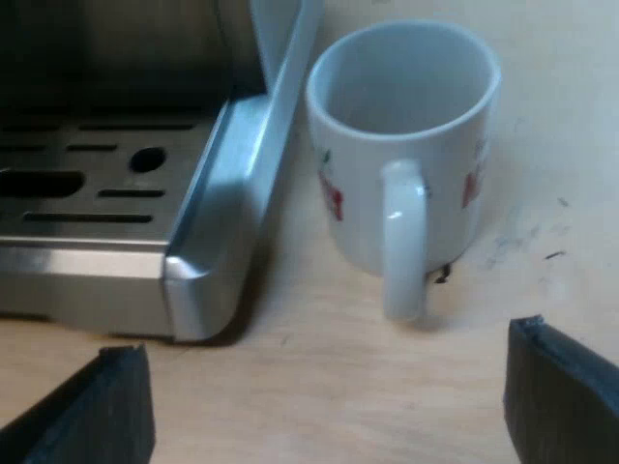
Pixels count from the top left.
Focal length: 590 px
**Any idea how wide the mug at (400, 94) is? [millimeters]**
roughly 77 mm

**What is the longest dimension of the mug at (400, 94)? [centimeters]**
Roughly 12.3 cm.

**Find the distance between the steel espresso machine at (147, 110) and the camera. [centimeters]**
I'd estimate 32.9 cm.

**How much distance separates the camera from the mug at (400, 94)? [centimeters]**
About 30.4 cm from the camera.

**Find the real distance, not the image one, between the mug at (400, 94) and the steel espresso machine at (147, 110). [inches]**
It comes to 5.5 in.

